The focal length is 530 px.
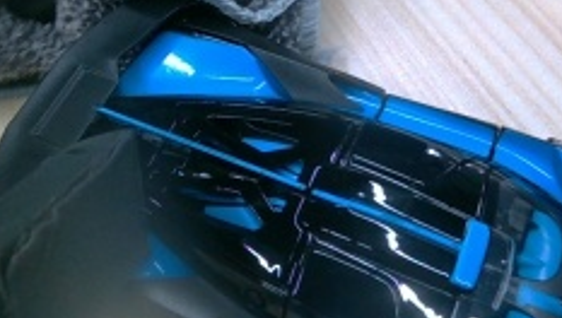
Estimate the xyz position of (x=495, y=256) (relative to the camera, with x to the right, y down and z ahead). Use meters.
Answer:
(0.036, 0.016, 0.085)

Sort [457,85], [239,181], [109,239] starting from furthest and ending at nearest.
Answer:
1. [457,85]
2. [239,181]
3. [109,239]

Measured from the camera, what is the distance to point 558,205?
91 mm

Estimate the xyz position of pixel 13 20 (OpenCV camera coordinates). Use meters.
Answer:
(-0.065, -0.034, 0.132)

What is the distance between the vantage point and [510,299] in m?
0.08

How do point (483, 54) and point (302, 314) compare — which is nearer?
point (302, 314)

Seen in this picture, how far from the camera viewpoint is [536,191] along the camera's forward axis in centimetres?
9.3

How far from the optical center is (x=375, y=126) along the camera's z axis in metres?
0.10

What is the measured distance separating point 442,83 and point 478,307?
0.227 ft

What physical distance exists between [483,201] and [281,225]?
0.04m

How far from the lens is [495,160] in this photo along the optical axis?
96 mm

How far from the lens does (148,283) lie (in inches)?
3.57

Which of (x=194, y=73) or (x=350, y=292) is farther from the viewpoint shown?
(x=194, y=73)

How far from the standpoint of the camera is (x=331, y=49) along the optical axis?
0.470 ft

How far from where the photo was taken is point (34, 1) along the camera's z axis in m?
0.12

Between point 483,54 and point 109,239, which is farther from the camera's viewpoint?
point 483,54

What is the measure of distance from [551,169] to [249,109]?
0.06 metres

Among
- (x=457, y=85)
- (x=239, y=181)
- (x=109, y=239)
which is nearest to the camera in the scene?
(x=109, y=239)

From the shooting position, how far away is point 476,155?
0.315 feet

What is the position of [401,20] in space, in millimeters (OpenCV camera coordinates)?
(35, -40, 145)

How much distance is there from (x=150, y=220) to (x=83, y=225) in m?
0.03

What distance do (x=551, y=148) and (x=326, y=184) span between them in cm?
4.5
